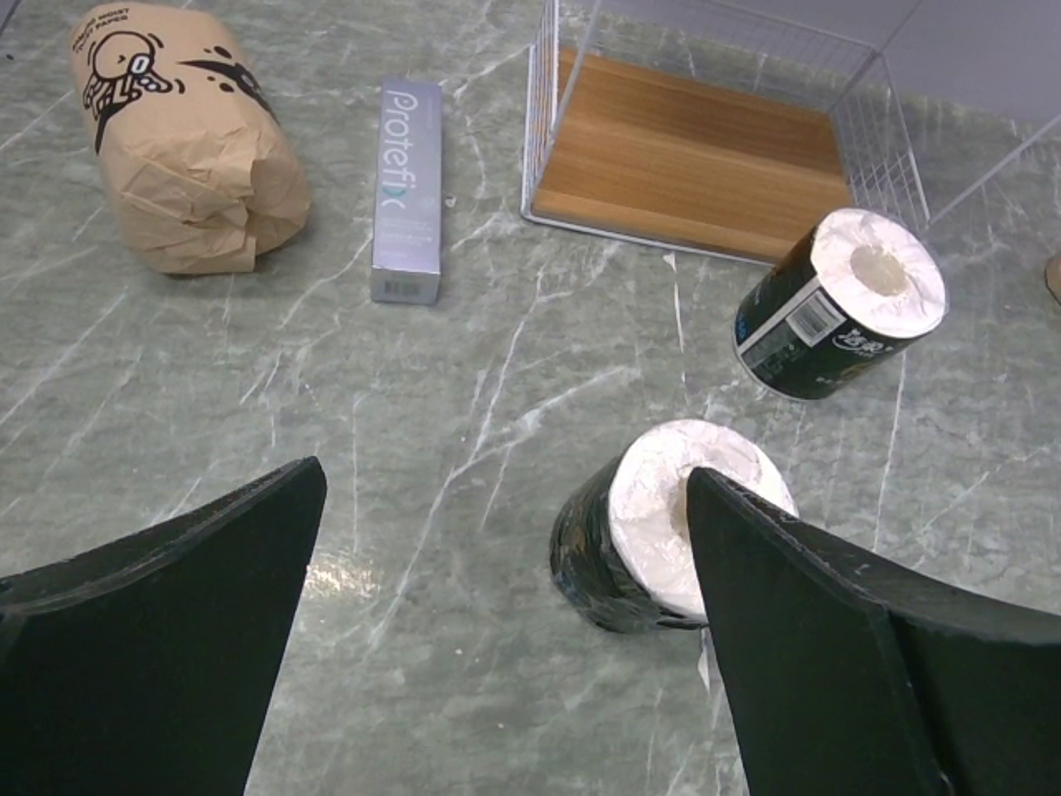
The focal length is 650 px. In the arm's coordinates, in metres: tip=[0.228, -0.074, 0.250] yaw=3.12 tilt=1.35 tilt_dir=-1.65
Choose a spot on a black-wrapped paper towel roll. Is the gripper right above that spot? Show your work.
Black-wrapped paper towel roll: pixel (620, 556)
Where the gripper would land: (404, 619)
Offset right in the image ≈ 0.087 m
Offset up in the image ≈ 0.019 m
Image right, in the arm's axes = (cos(yaw), sin(yaw)) = (cos(3.12), sin(3.12)) = (-1.000, 0.022)
Image up, in the arm's axes = (-sin(yaw), cos(yaw)) = (-0.022, -1.000)
Move = offset right × image right + offset up × image up = 0.087 × (-1.000, 0.022) + 0.019 × (-0.022, -1.000) = (-0.087, -0.017) m
Goal = tip + move = (0.228, -0.074) + (-0.087, -0.017) = (0.141, -0.091) m
Distance to move = √((-0.087)² + (-0.017)²) = 0.089 m
Lined up (within 0.02 m)? 0.089 ≥ 0.02, so no
